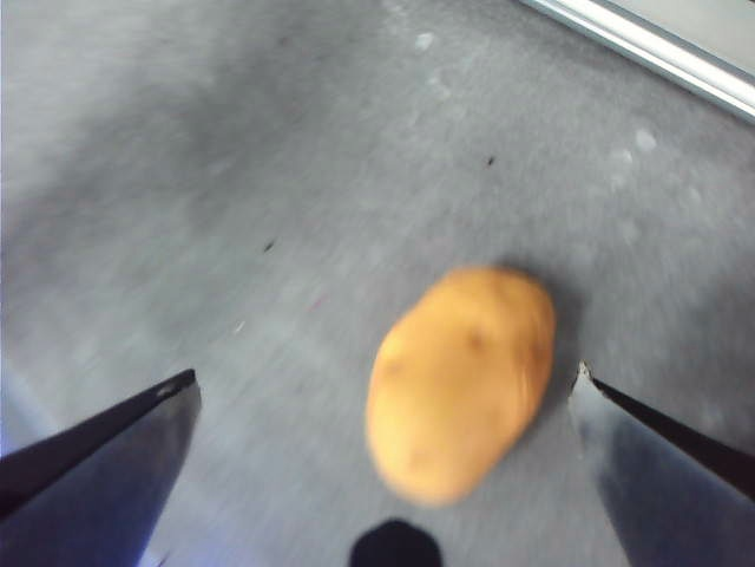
Prompt: How far in front of the tool tip does the potato near (x=460, y=380) sit along the gripper's pointing direction, ignoring sideways offset? Use centimeters.
Response: 4.7cm.

Prompt: how far left-right is the potato near (x=460, y=380) relative to the hand
Use centimeters.
Response: 2.6cm to the right.

